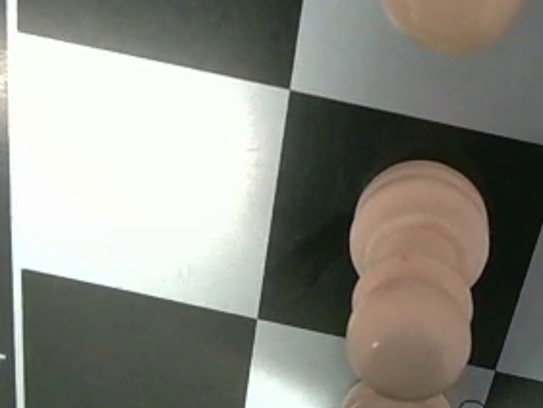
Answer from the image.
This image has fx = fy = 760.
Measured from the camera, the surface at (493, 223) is 9 centimetres away.
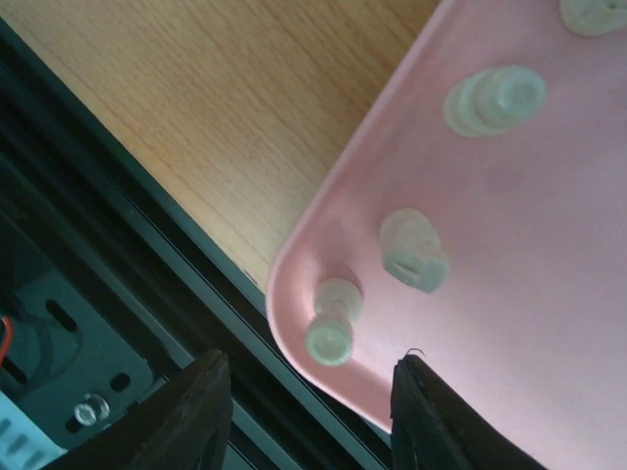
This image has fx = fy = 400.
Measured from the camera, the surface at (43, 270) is 15 centimetres away.
